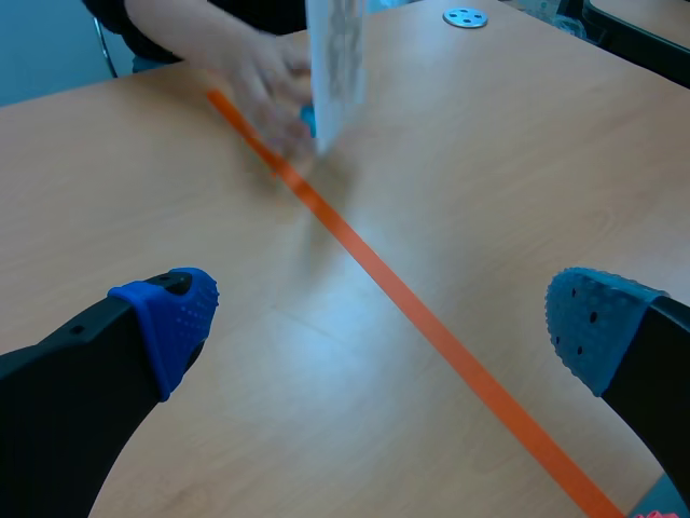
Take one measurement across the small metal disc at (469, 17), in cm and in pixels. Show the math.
Actual size ~ 7.6 cm
Opposite edges: (443, 17), (487, 17)
Size in pixels = 487 - 443 = 44 px
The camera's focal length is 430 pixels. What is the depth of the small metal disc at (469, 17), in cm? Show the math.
Distance from the camera = focal length * actual size / size in pixels = 430 * 7.6 / 44 = 74.3 cm
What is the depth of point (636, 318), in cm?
7.7
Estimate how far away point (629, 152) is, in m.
0.500
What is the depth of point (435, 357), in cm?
32.6
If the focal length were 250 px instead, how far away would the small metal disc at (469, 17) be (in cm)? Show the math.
Distance from the camera = focal length * actual size / size in pixels = 250 * 7.6 / 44 = 43.2 cm
